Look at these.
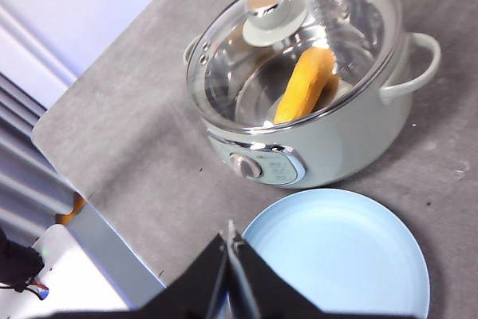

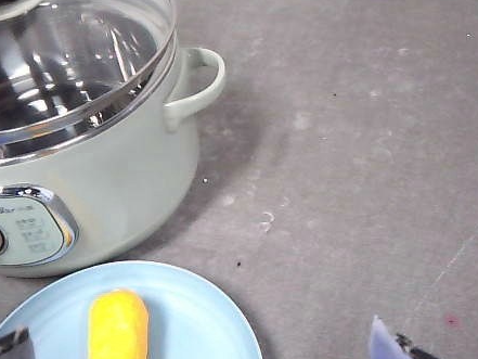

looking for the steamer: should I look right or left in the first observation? Right
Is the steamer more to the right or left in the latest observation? Left
